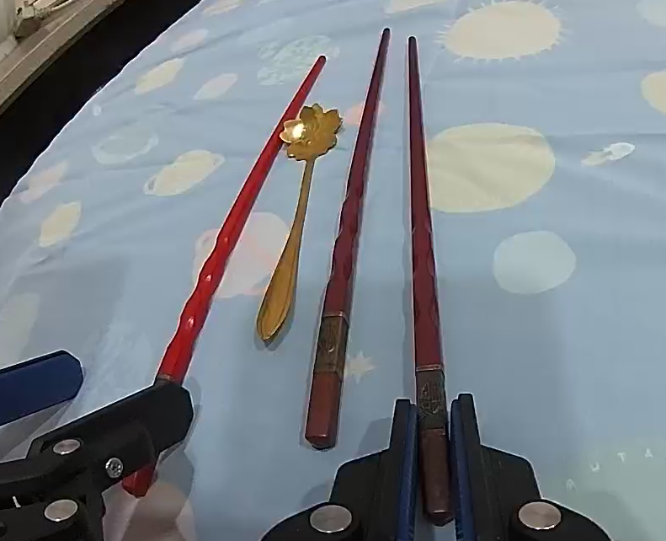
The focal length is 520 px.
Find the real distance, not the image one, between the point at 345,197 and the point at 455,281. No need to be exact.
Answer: ~6 cm
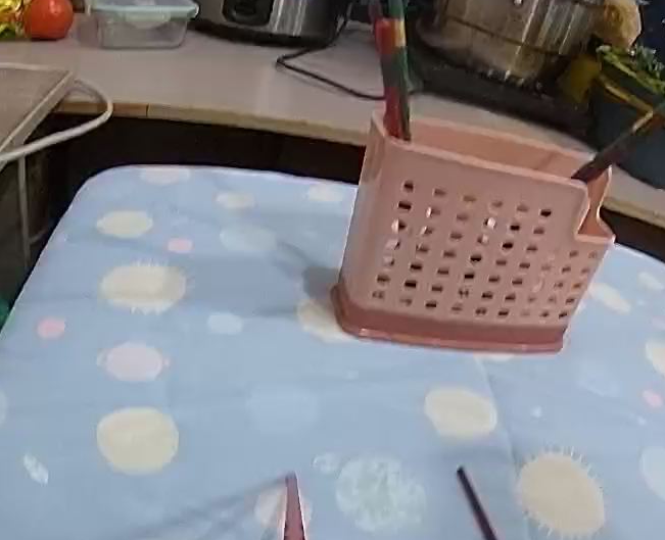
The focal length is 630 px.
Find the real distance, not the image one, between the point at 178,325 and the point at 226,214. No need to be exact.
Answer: ~16 cm
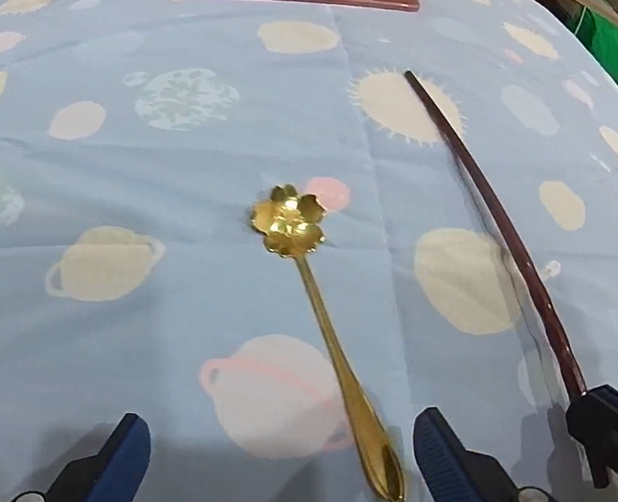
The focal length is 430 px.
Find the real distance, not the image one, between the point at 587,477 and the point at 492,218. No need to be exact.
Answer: ~13 cm
